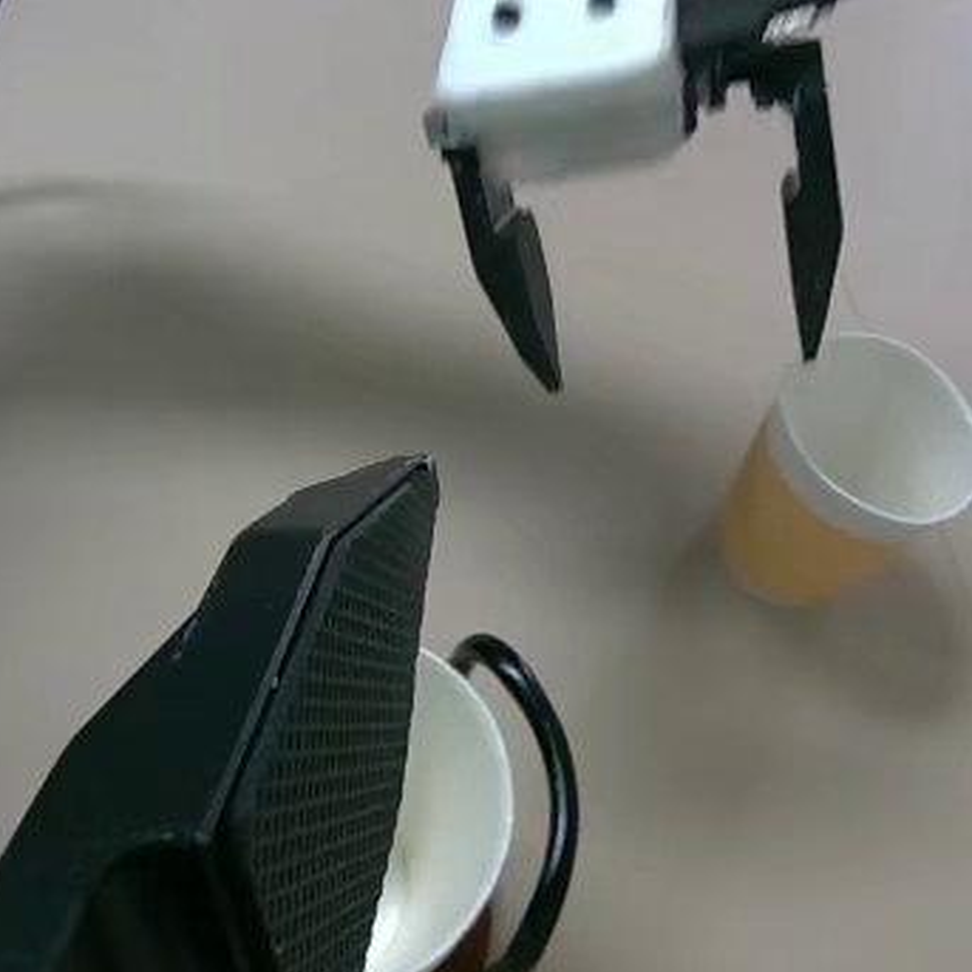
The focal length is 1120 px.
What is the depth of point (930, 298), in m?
0.532
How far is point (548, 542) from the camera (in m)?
0.391
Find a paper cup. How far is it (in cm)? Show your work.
Position in the image: (868, 451)
Endpoints: (722, 549), (951, 386)
Size in pixels = √((951 - 722)² + (549 - 386)²) = 281 px
Physical size ≈ 9.9 cm
Distance = focal length · physical size / size in pixels = 1120 · 9.9 / 281 = 39.5 cm
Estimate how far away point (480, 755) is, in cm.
25.2
